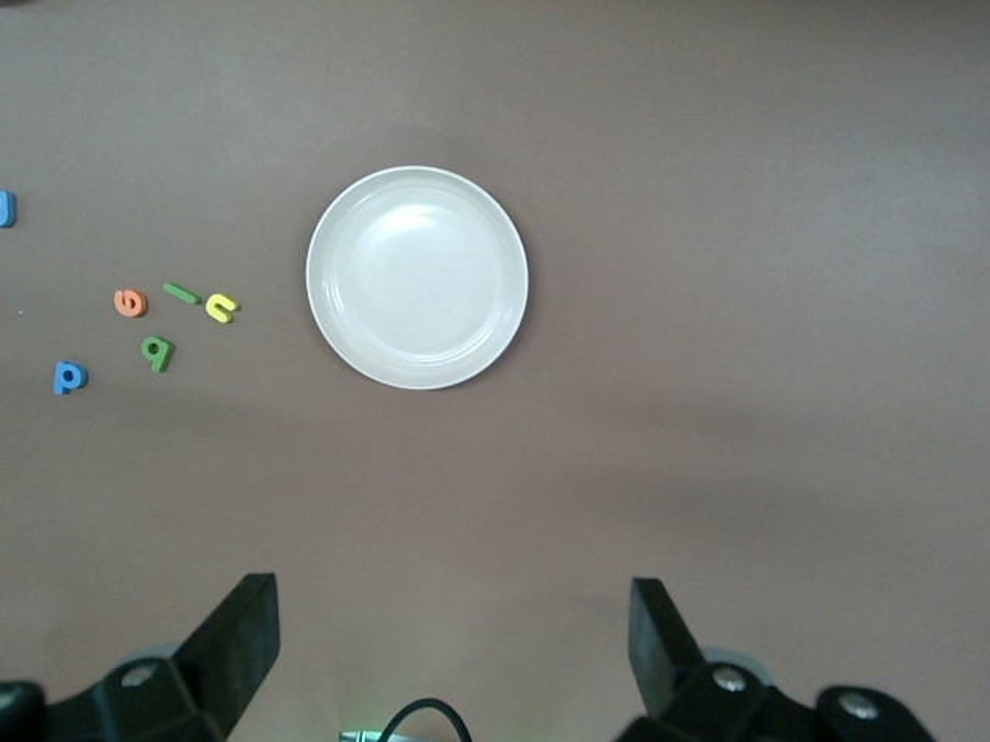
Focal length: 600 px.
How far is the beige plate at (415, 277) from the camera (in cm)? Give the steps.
True size ≈ 20.2 cm
Edges: (417, 166), (417, 390)
Apparent size = 390 − 166 = 224 px
Distance from the camera = focal length × true size / apparent size = 600 × 20.2 / 224 = 54.1 cm
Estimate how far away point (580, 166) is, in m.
0.54
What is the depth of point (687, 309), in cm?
56.2
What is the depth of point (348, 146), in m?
0.53
